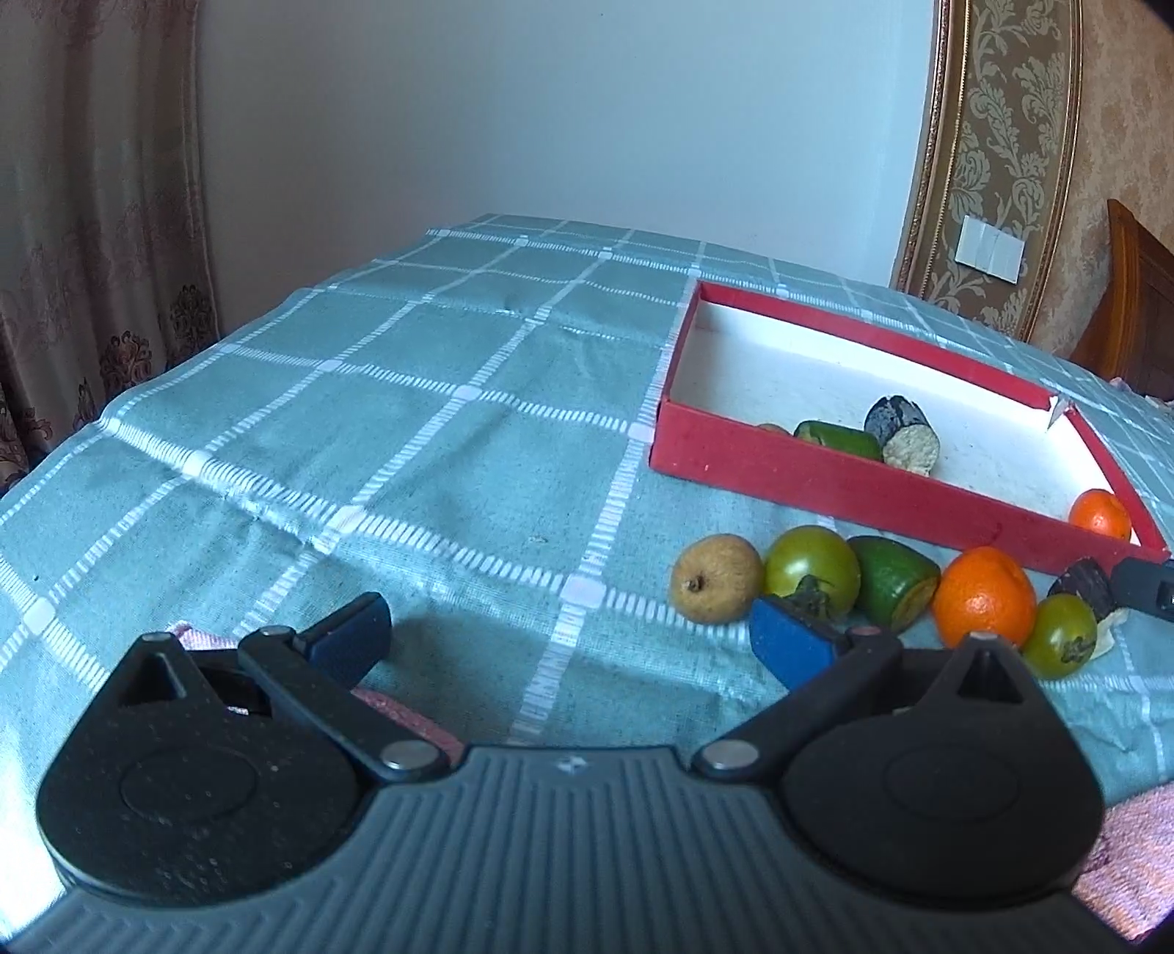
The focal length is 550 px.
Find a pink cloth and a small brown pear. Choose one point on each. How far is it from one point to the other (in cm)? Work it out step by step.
Pink cloth: pixel (189, 634), depth: about 12.6 cm
Small brown pear: pixel (715, 584), depth: about 15.7 cm
Offset in the image plane: about 15.5 cm
Depth offset = 15.7 - 12.6 = 3.1 cm
Straight-line distance = sqrt(offset in the image plane^2 + depth offset^2) = sqrt(15.5^2 + 3.1^2) = 15.8 cm
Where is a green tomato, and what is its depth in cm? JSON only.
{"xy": [813, 568], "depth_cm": 15.6}
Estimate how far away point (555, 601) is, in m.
0.172
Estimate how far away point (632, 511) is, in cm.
21.5
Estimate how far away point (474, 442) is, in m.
0.241
